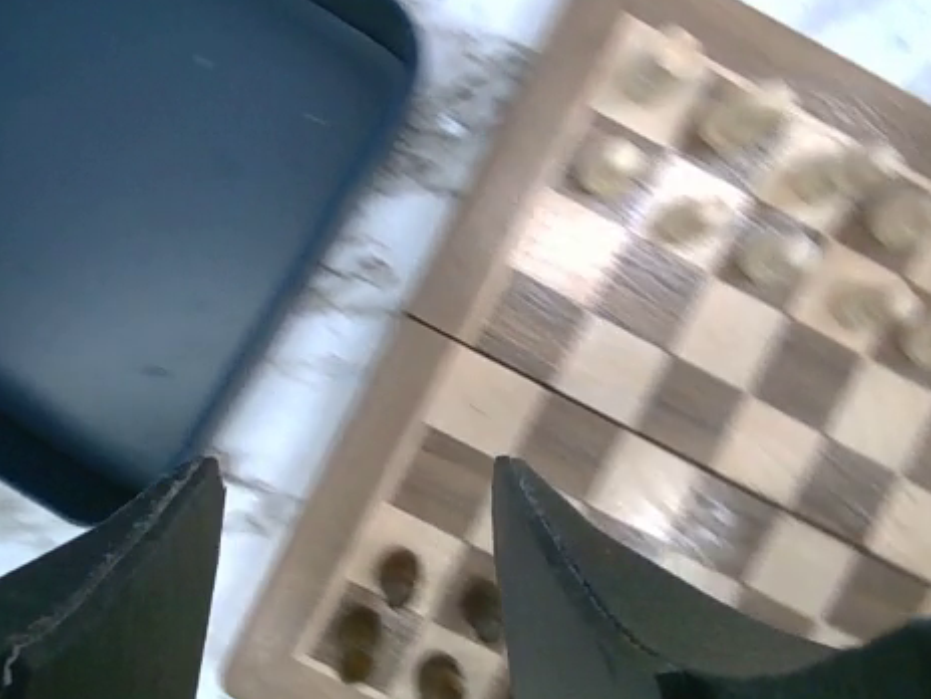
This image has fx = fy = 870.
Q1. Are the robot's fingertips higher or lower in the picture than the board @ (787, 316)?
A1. lower

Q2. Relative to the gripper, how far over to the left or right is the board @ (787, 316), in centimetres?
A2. right by 14.0

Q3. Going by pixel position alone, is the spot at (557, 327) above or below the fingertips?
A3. above

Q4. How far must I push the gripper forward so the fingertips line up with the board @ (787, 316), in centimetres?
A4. 11.8

